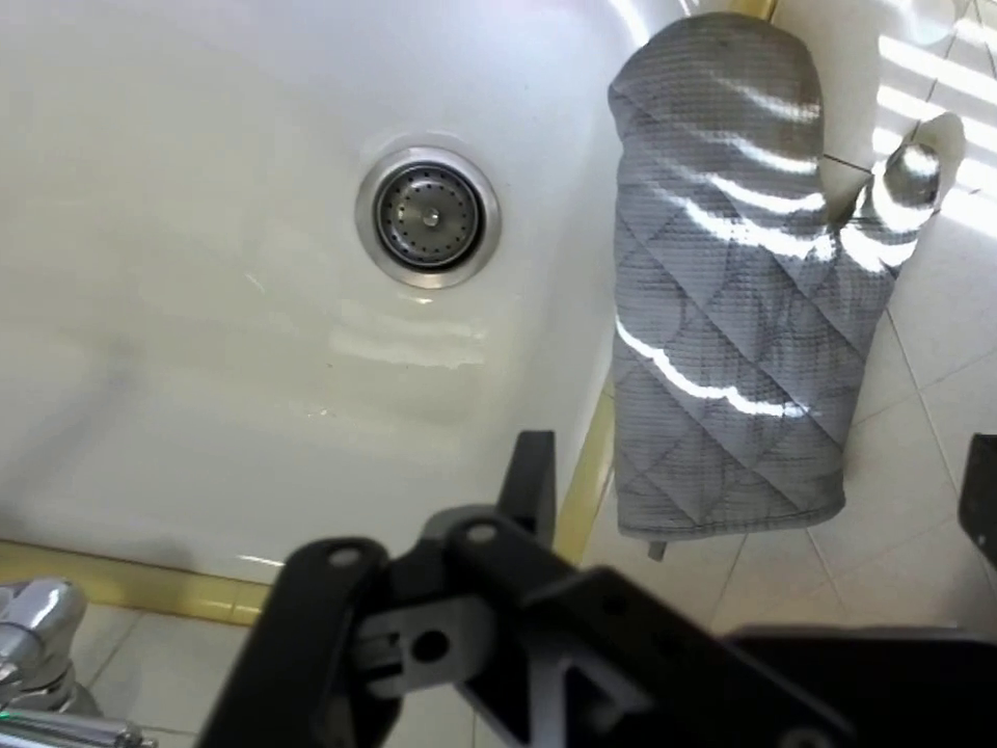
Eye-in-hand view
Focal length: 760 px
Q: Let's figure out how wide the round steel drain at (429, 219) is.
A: That'd be about 4.4 inches.
